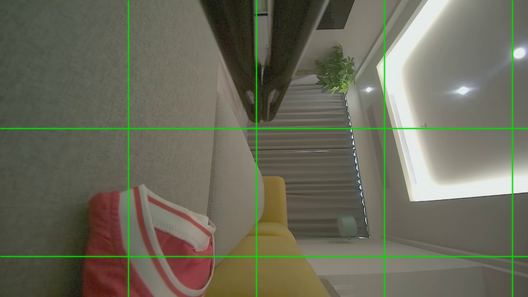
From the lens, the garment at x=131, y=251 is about 12 cm away.
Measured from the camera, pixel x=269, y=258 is 77 cm away.
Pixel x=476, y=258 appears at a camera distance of 167 cm.
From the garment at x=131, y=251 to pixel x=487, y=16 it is 298 cm.
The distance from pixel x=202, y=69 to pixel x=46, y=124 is 25 cm.
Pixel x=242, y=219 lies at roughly 85 cm from the camera.
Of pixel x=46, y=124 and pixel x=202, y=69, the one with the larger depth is pixel x=202, y=69.
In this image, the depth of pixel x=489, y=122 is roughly 179 cm.
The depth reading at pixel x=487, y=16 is 178 cm.
